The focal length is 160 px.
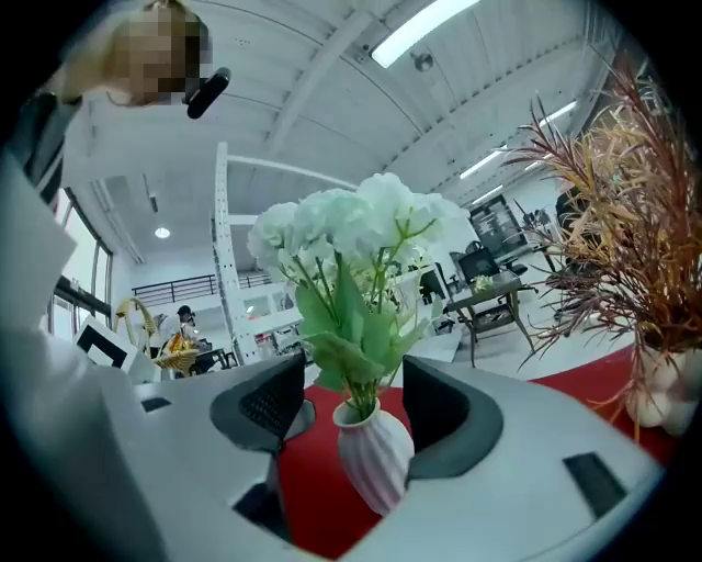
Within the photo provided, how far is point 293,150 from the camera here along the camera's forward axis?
5.362 feet

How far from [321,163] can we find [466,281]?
8.311 feet

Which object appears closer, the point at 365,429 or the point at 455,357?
the point at 365,429

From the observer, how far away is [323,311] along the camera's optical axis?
10.5 centimetres

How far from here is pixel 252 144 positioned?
52.39 inches

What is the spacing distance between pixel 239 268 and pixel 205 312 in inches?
211.23

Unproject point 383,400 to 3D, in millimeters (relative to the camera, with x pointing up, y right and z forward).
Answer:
(-244, 61, 282)

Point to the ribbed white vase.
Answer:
[373,462]

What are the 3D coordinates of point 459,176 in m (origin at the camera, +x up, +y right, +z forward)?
(2.445, 2.563, 3.230)

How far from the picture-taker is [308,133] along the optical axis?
1.49 meters

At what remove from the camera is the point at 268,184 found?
0.91 m

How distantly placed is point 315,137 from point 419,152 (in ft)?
5.48

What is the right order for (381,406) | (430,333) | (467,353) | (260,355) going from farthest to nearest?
(430,333) → (467,353) → (260,355) → (381,406)

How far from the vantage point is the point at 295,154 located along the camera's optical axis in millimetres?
1691

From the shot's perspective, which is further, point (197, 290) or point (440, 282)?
point (197, 290)

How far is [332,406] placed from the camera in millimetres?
311

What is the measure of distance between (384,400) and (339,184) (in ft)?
4.32

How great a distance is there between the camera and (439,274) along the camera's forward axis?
1763 mm

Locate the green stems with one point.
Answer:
(360,401)
